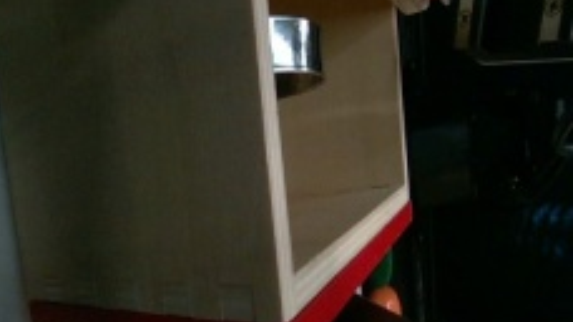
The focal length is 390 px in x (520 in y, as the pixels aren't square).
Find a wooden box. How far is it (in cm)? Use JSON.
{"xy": [164, 194], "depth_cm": 7.6}
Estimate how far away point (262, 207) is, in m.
0.066
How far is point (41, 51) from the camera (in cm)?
8.8
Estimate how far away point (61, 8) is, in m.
0.083
